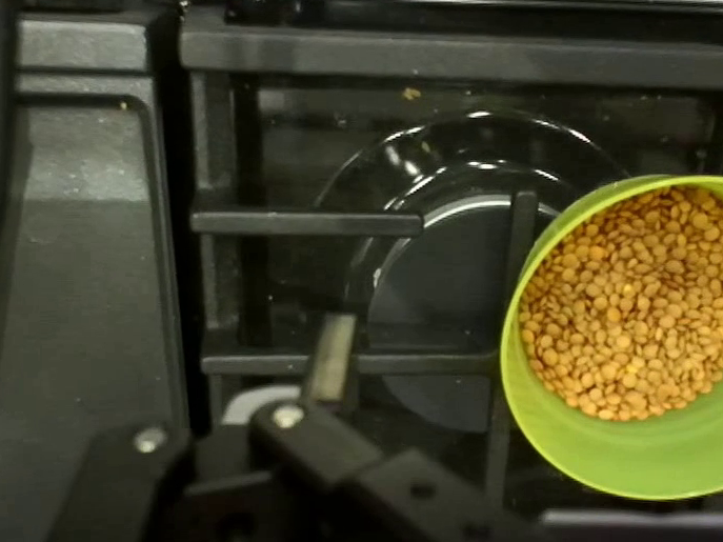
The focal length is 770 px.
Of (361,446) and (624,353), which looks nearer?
(361,446)

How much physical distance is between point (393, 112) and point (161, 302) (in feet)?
0.413

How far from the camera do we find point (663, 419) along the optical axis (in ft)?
0.958

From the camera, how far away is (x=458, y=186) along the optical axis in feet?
1.082

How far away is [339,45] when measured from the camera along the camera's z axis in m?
0.259

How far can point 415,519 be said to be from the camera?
8.5cm

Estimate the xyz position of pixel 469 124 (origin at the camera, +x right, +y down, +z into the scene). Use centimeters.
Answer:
(4.8, -6.4, 33.6)

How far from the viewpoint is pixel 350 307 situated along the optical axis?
0.353 metres

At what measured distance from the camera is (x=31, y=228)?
0.290 m

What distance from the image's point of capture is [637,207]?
26.4 cm

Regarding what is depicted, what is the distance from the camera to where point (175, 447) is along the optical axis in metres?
0.106

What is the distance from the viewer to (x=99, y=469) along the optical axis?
0.103 meters

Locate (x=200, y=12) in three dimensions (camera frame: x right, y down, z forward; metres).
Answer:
(-0.055, -0.089, 0.270)

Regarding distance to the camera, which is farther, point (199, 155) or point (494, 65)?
point (199, 155)

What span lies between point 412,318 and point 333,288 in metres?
0.051

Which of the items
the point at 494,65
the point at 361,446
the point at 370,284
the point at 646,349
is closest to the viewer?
the point at 361,446

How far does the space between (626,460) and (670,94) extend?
0.466 ft

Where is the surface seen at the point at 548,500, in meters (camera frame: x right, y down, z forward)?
(0.105, 0.129, 0.427)

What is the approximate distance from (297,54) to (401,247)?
96 millimetres

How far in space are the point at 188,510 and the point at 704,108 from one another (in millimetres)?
299

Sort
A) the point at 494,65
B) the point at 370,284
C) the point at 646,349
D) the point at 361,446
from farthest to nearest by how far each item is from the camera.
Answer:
the point at 370,284
the point at 646,349
the point at 494,65
the point at 361,446

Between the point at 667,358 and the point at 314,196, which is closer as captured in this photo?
the point at 667,358

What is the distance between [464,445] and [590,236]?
0.177 metres
